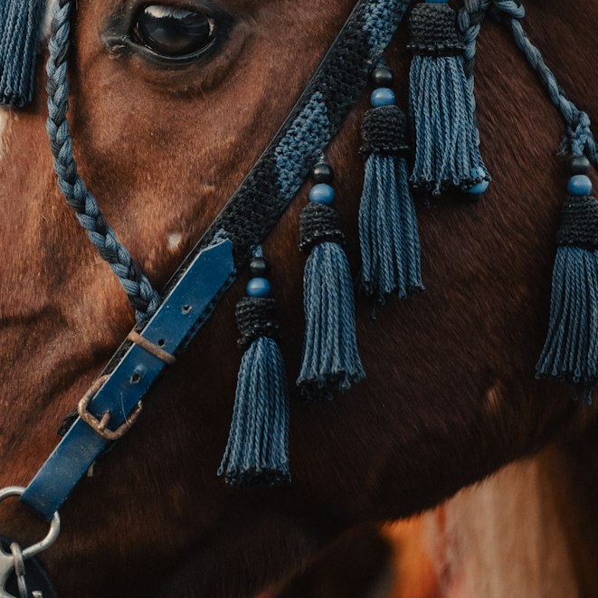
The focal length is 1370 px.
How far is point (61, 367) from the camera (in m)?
0.627
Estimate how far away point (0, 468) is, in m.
0.626
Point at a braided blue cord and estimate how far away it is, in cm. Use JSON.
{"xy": [69, 164], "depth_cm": 62.2}
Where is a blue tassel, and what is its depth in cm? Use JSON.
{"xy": [325, 299], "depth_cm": 60.5}
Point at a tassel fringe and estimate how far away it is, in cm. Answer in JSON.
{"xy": [580, 302], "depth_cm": 62.4}
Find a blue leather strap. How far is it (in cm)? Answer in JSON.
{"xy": [133, 374], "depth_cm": 61.7}
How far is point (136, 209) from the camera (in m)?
0.623
